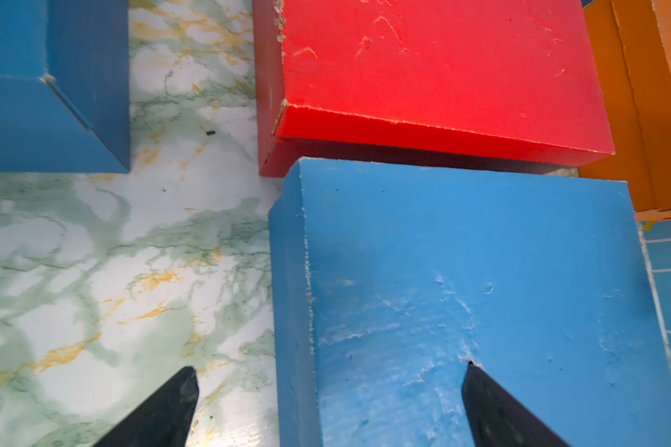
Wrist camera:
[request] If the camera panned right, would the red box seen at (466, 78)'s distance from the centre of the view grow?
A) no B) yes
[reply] A
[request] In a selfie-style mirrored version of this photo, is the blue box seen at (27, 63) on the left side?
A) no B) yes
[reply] A
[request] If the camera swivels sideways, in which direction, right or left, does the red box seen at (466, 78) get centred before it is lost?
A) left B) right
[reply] B
